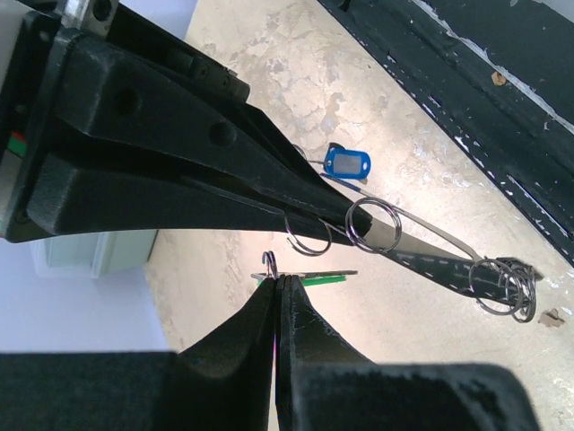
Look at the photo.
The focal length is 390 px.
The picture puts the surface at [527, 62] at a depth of 10.8 in.
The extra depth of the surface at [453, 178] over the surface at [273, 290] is 8.0 in.
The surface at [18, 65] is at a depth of 3.9 in.
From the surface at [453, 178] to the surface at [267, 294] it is 10.4 in.
